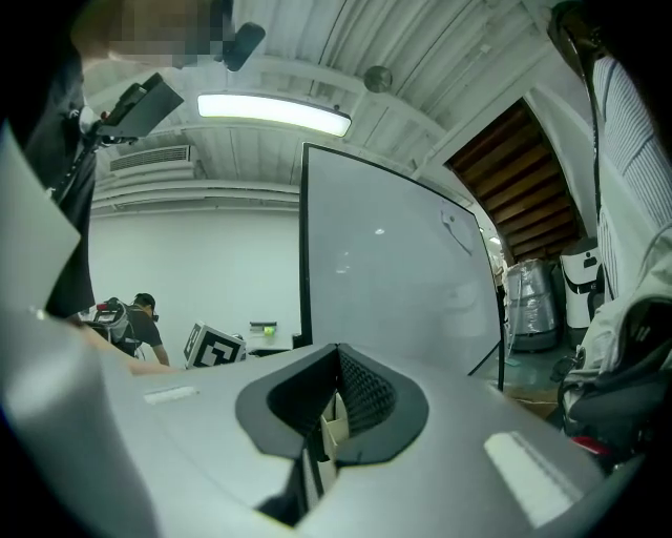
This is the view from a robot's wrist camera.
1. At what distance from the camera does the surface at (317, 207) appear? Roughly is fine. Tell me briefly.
The depth of the surface at (317, 207) is 40 centimetres.
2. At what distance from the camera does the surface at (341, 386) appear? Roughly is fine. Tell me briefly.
The depth of the surface at (341, 386) is 9 centimetres.
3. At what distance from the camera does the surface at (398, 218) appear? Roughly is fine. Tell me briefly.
The depth of the surface at (398, 218) is 52 centimetres.
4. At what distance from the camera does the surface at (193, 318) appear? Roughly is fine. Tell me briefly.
The depth of the surface at (193, 318) is 140 centimetres.
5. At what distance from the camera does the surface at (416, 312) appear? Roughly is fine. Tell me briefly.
The depth of the surface at (416, 312) is 45 centimetres.
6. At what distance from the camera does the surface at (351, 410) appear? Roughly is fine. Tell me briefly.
The depth of the surface at (351, 410) is 8 centimetres.
